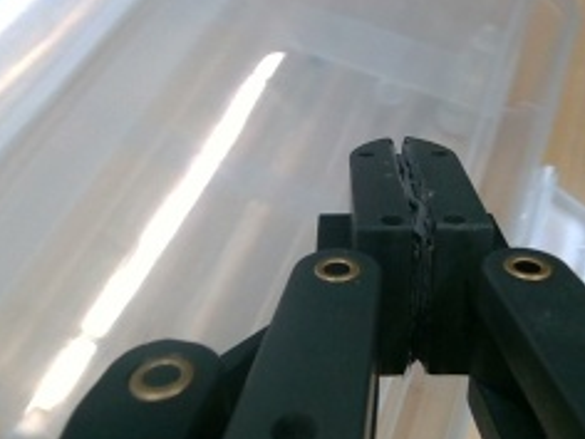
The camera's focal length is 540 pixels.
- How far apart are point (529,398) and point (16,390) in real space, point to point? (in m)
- Somewhere around 0.304 m.
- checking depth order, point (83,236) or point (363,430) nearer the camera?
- That's point (363,430).
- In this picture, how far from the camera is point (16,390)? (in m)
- About 0.304 m from the camera.
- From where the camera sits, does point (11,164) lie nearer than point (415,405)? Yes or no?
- No
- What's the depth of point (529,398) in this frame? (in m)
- It's about 0.061 m away.
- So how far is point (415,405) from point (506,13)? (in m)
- About 0.311 m apart.
